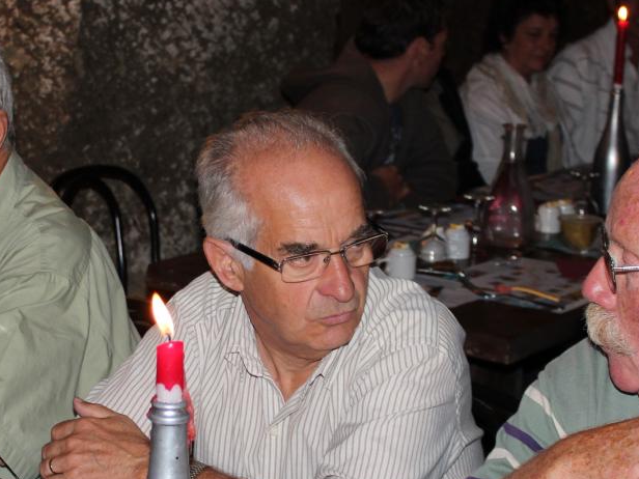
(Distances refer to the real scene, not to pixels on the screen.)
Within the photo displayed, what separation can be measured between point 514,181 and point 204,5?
1.35m

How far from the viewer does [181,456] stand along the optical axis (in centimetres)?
129

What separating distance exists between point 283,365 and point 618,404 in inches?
23.8

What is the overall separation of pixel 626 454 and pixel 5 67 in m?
1.73

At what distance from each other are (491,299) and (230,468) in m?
1.59

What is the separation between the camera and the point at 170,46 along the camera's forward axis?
15.5 ft

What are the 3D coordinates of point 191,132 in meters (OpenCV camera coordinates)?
(-0.49, -0.41, 4.90)

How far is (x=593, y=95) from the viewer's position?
6.69 metres

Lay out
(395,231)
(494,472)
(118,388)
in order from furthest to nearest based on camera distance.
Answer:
(395,231)
(118,388)
(494,472)

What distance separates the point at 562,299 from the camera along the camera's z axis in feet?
12.2

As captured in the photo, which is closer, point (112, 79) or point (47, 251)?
point (47, 251)

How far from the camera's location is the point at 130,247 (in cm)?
480

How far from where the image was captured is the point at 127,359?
2.41 meters

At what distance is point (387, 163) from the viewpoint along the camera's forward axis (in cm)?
537

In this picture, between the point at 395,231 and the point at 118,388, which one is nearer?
the point at 118,388

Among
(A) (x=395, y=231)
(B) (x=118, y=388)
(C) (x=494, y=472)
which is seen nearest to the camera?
(C) (x=494, y=472)

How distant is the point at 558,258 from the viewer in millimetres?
4298

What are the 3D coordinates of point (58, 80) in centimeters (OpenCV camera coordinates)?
(-89, -54, 434)

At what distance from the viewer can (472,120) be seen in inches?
239

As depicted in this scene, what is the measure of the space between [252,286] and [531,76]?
179 inches

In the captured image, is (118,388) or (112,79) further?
(112,79)

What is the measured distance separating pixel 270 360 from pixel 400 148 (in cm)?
333

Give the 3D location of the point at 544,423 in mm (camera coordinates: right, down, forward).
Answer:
(346, 285, 1986)
